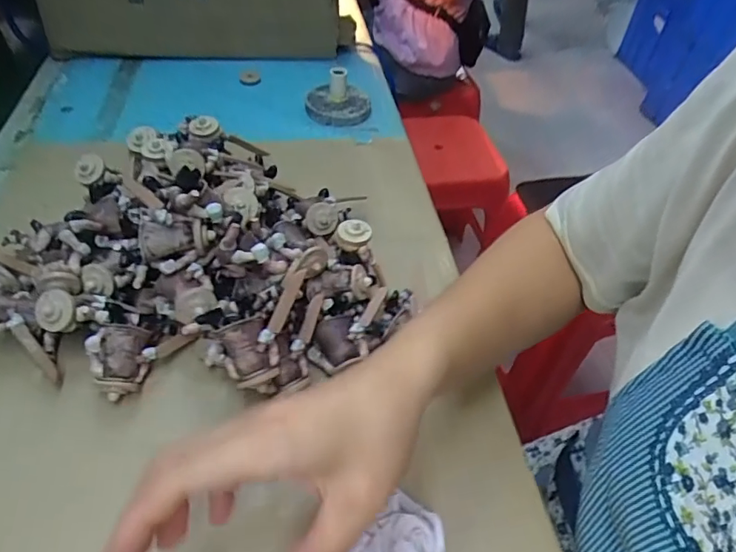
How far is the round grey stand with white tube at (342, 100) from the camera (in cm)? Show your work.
Opposite edges: (304, 102), (370, 102)
Physical span ~ 7.8 cm
Apparent span = 370 - 304 = 66 px
Focal length ~ 510 px
Distance from the camera = focal length * physical span / apparent span = 510 * 7.8 / 66 = 60.3 cm
